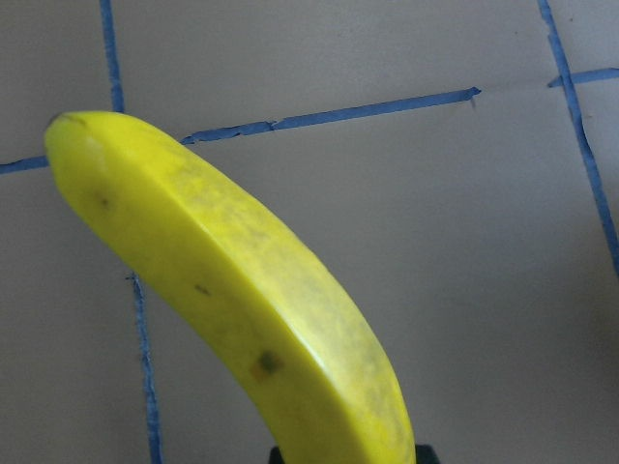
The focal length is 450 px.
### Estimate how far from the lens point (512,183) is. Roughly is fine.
About 15 in.

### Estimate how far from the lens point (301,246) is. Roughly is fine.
About 5 in.

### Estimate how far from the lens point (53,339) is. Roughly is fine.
About 14 in.

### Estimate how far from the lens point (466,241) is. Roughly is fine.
About 15 in.

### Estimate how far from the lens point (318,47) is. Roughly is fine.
About 16 in.

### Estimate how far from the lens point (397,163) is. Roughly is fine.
About 15 in.

